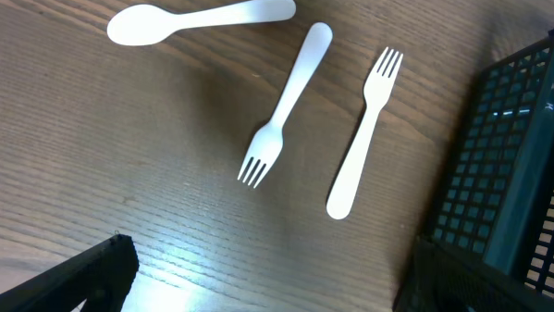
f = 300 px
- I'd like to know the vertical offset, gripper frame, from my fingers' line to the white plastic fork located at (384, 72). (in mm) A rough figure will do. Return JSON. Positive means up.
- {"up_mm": 9}
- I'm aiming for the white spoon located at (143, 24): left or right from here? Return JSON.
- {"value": "left"}
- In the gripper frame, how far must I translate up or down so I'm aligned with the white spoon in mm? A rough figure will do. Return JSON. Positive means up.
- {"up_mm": 53}
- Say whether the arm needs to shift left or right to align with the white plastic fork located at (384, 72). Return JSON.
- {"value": "right"}
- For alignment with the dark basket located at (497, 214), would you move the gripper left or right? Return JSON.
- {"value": "right"}
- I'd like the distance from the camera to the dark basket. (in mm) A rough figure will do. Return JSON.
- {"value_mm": 209}
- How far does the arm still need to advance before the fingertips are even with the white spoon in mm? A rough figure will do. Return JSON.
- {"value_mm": 196}
